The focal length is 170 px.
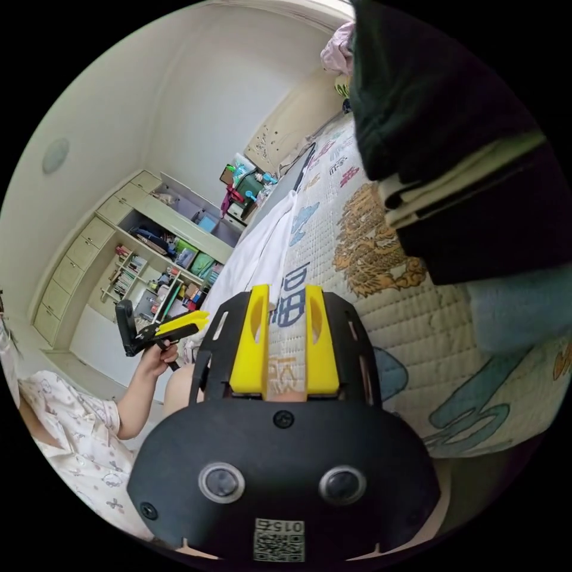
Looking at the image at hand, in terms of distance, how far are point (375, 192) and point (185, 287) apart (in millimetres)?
6739

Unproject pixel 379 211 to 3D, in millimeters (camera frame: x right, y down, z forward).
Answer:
(223, -196, 340)

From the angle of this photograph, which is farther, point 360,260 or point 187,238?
point 187,238

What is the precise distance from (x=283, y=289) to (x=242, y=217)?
526.3 centimetres

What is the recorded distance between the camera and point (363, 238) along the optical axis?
0.347m

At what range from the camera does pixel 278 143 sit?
363.6 centimetres

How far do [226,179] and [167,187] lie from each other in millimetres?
3287

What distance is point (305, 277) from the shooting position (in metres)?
0.465

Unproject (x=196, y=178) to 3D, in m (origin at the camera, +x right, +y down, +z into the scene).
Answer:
(-3.386, -4.432, 5.082)

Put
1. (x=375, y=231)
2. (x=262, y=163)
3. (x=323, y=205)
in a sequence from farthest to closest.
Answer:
(x=262, y=163) → (x=323, y=205) → (x=375, y=231)

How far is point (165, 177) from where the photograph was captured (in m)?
5.075

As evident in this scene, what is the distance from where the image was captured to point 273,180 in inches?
145.00

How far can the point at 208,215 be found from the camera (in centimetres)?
644.9

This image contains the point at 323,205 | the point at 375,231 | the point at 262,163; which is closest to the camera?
the point at 375,231

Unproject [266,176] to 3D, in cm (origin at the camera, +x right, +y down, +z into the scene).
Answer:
(-47.2, -297.1, 367.8)

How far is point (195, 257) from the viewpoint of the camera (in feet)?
19.195

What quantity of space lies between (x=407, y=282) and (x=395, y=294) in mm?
28

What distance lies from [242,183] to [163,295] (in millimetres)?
4444

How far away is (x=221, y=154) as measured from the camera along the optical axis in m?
4.227

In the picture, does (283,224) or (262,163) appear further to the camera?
(262,163)

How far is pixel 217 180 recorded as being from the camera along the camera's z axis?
16.662ft

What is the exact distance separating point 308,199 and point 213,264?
6283 millimetres

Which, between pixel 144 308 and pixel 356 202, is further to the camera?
pixel 144 308
